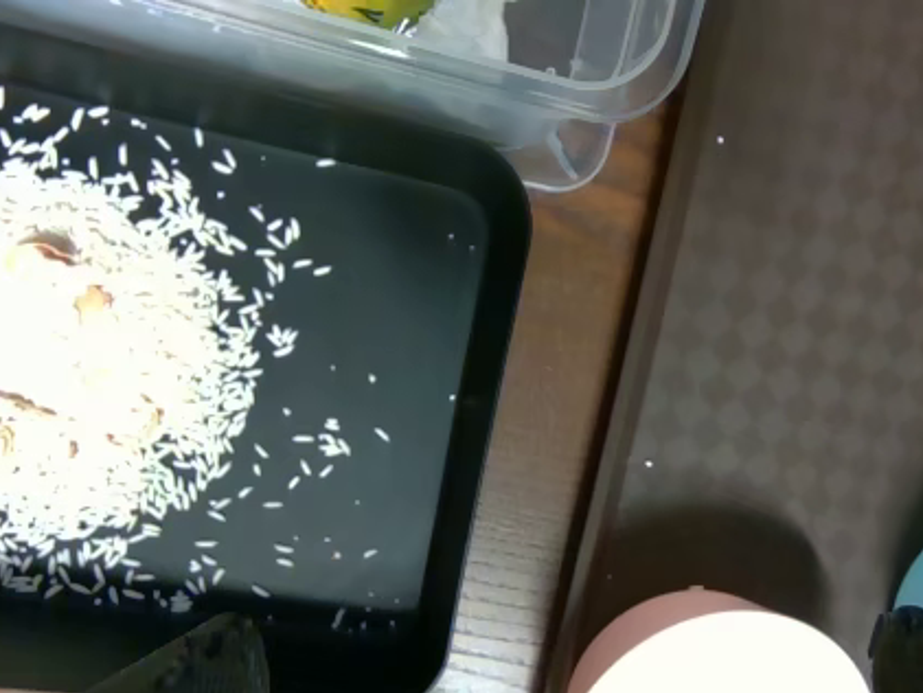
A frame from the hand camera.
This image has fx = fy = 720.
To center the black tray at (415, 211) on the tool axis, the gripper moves 5 cm left and 2 cm up.
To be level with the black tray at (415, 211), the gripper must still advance 18 cm.
